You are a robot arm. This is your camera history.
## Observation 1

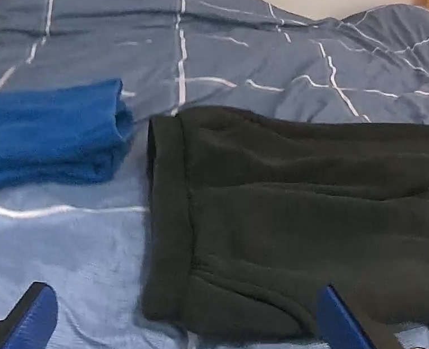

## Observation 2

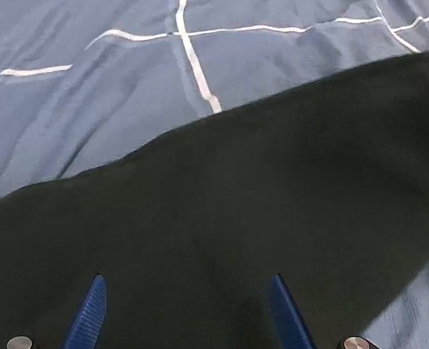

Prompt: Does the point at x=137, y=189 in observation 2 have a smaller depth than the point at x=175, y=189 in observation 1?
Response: Yes.

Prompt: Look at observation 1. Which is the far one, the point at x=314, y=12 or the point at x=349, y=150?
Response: The point at x=314, y=12.

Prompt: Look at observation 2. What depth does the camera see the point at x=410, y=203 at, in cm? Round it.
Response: Around 18 centimeters.

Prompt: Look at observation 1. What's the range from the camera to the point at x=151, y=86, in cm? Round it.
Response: Around 51 centimeters.

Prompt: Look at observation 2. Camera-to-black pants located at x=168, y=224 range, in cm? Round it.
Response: Around 17 centimeters.

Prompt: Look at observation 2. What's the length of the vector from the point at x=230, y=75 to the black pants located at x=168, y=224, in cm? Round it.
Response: Around 20 centimeters.

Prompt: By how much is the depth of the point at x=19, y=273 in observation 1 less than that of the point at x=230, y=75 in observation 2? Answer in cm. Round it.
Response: 12 centimeters.

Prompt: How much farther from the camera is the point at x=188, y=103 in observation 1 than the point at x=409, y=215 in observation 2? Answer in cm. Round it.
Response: 31 centimeters.

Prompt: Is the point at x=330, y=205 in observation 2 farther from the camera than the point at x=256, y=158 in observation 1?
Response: No.

